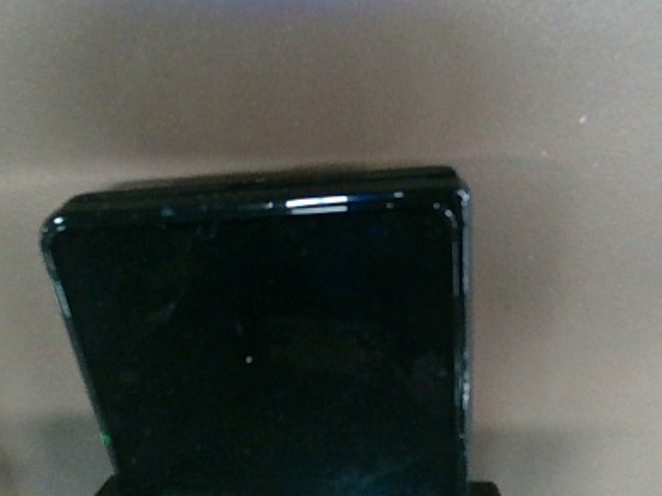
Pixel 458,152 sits 12.3 cm from the camera.
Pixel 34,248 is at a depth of 13.4 cm.
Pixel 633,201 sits 12.5 cm from the camera.
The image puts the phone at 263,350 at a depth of 11.9 cm.
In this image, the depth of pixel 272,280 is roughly 11.3 cm.
